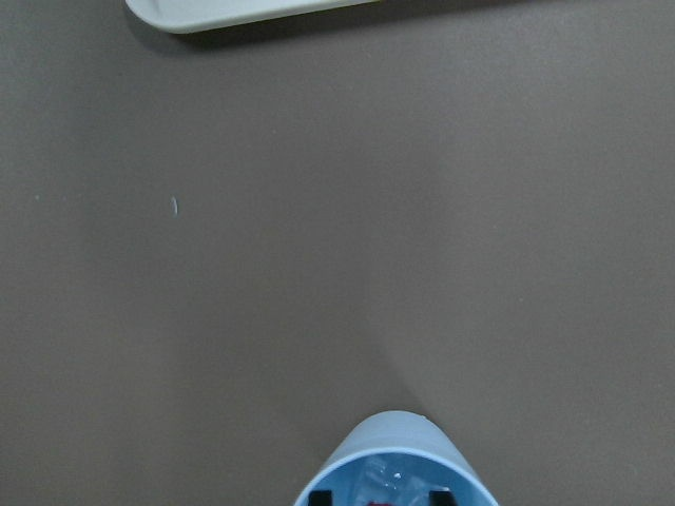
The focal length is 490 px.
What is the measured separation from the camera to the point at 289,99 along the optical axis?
25.7cm

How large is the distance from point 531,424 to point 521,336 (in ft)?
0.138

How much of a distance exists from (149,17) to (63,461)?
0.802 feet

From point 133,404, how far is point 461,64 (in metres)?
0.246

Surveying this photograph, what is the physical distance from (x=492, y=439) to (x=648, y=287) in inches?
4.09

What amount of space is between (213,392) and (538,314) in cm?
16.9

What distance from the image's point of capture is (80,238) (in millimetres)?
268

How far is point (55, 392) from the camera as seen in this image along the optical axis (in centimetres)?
26.5

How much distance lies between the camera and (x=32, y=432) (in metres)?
0.266

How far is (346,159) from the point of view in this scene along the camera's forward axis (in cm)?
25.2

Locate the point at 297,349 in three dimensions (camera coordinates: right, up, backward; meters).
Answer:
(-0.021, -0.050, -0.250)

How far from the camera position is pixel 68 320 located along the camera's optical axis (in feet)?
0.874

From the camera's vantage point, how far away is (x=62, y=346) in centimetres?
26.6

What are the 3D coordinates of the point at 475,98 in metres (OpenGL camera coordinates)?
(0.068, 0.077, -0.245)

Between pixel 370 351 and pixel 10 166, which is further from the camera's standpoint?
pixel 10 166

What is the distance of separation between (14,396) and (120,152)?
0.483 feet

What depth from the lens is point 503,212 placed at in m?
0.241

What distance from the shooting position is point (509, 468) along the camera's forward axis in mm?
235

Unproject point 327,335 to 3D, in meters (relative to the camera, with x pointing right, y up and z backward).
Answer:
(-0.006, -0.043, -0.249)

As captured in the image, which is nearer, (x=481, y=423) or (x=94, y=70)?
(x=481, y=423)

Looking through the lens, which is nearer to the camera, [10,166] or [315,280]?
[315,280]
